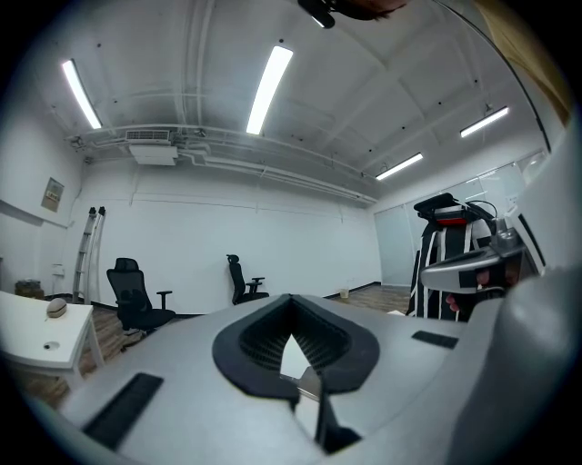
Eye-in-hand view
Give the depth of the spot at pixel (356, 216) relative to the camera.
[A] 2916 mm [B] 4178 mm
B
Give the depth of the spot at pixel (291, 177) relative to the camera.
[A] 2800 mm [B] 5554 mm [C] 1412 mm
A
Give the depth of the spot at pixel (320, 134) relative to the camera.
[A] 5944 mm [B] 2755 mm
B
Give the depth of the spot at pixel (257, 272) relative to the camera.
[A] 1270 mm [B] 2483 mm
B
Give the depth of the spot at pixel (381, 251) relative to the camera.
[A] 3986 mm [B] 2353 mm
A
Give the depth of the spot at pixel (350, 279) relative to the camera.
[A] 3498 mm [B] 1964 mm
A
